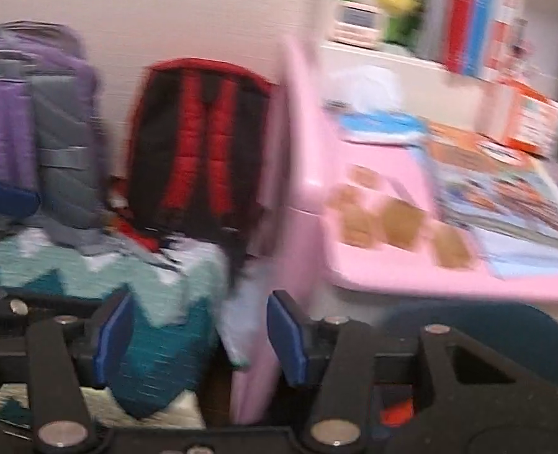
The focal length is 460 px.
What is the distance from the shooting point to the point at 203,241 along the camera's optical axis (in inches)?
35.89

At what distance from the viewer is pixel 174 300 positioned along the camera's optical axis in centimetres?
79.4

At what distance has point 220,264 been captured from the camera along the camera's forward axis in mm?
902

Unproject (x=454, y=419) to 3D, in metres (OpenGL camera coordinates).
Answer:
(0.027, -0.028, -0.062)

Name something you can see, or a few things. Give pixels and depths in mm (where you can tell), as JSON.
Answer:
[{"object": "bin", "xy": [490, 335]}, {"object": "teal zigzag cloth", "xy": [112, 285]}, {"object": "red-and-black backpack", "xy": [199, 148], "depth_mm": 829}, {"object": "purple backpack", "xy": [24, 105], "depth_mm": 649}]

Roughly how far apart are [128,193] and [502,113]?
684 mm

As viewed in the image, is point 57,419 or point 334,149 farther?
point 334,149

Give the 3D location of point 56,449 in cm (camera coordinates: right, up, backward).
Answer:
(-2.8, -3.0, -5.1)

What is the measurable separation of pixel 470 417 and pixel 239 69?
2.632 ft

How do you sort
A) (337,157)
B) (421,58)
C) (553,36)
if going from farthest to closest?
(553,36), (421,58), (337,157)

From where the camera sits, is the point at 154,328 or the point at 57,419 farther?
the point at 154,328

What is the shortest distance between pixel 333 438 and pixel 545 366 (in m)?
0.416

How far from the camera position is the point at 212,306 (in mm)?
817

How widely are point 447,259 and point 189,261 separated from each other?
1.870 ft

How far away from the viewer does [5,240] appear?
32.45 inches

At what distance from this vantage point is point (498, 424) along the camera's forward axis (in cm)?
6.0

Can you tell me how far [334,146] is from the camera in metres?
0.570

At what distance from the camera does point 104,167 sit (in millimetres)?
831
